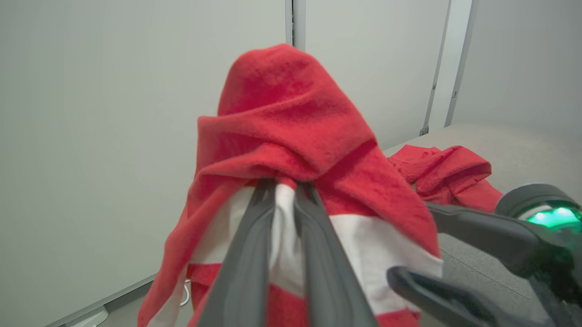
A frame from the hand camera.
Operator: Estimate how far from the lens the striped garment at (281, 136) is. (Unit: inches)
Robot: 3.5 inches
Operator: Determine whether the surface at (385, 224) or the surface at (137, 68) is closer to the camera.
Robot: the surface at (385, 224)
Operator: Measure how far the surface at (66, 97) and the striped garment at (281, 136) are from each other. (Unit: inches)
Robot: 22.6 inches
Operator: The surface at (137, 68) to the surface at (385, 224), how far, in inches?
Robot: 23.3 inches
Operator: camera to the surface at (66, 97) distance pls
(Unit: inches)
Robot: 16.8 inches
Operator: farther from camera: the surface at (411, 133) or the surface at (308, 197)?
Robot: the surface at (411, 133)
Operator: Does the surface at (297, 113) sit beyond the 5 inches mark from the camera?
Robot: no
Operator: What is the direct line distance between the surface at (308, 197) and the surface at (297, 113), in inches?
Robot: 1.4 inches
